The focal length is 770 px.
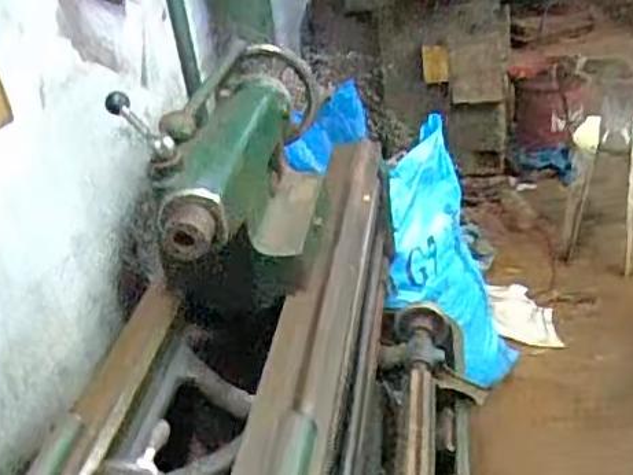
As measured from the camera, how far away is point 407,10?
2.832 m

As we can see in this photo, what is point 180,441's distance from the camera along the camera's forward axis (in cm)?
103.8

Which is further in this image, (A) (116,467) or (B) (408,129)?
(B) (408,129)

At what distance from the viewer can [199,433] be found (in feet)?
3.441

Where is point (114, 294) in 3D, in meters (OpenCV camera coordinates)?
(-0.602, 0.170, 2.300)

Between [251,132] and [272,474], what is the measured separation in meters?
0.441

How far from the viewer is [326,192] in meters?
1.132

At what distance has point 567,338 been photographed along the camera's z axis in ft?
7.481

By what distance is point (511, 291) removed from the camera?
2.460 metres

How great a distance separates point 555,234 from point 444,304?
1.083 metres

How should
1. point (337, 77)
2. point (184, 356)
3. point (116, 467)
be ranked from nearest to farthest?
point (116, 467) < point (184, 356) < point (337, 77)

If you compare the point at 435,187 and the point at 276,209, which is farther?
the point at 435,187

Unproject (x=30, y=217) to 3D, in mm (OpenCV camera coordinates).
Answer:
(-733, -51, 1980)

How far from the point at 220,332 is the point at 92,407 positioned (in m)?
1.350

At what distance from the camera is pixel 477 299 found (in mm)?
1970

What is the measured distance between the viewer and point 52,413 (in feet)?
6.753

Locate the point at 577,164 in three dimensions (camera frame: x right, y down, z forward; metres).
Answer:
(0.898, -0.253, 2.644)

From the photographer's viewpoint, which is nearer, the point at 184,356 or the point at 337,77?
the point at 184,356

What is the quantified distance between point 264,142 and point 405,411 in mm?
585

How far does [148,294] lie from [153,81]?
128.4 cm

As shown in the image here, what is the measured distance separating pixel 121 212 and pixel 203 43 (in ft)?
2.144

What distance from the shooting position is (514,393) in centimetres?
210.0

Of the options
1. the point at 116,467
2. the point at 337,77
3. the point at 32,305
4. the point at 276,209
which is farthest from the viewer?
the point at 337,77
